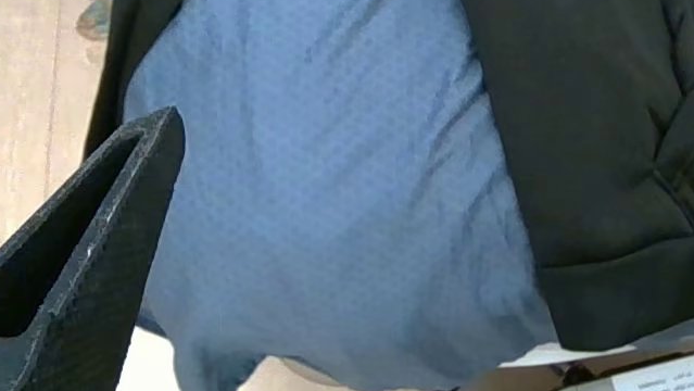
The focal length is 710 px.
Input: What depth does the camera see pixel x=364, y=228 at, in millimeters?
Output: It's about 395 mm away.
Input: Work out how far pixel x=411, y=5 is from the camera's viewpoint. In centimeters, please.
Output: Depth: 39.8 cm.
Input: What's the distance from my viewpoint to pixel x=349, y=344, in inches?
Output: Roughly 17.6 in.
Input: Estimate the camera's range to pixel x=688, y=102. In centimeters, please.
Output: 37.2 cm from the camera.
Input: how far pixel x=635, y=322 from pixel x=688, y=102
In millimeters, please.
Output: That's roughly 125 mm.
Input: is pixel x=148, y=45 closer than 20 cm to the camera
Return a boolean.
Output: false
